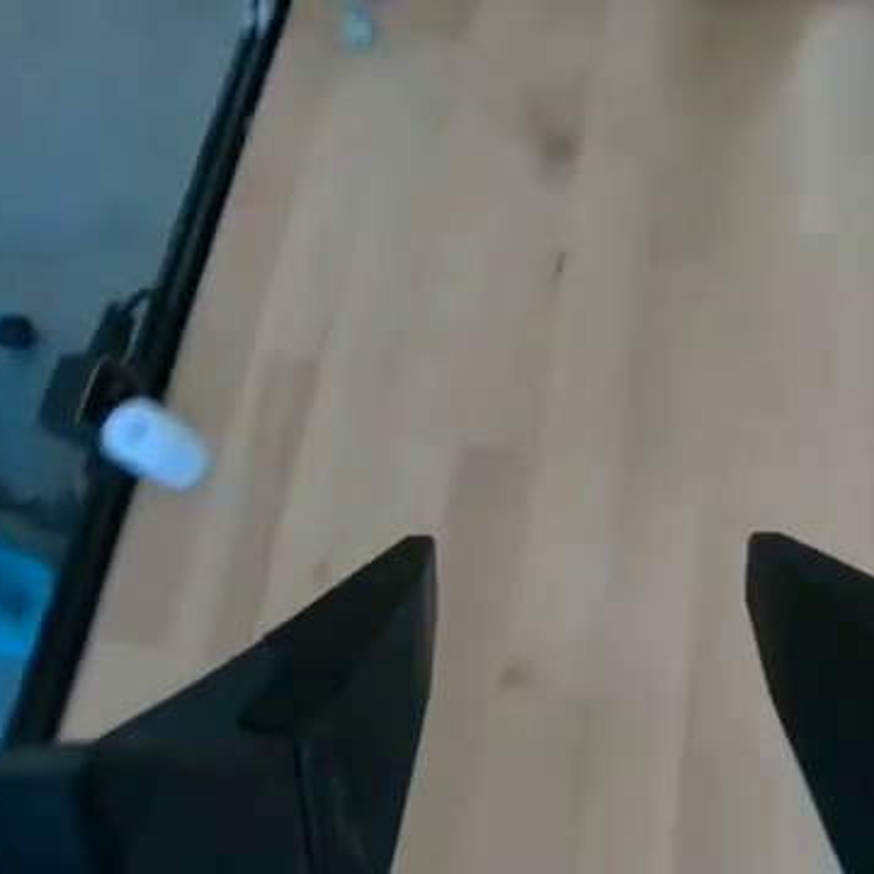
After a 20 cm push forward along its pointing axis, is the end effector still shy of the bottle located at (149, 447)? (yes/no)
yes
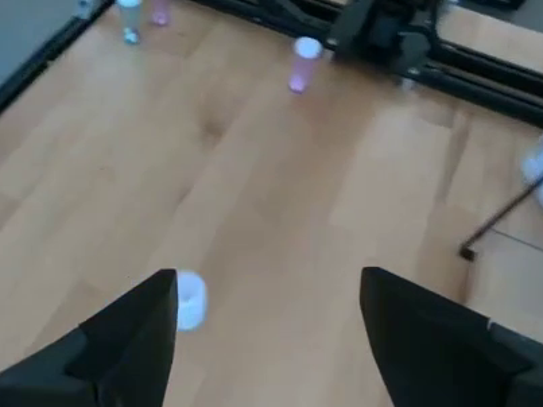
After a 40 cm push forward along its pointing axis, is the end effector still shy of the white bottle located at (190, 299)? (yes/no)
no
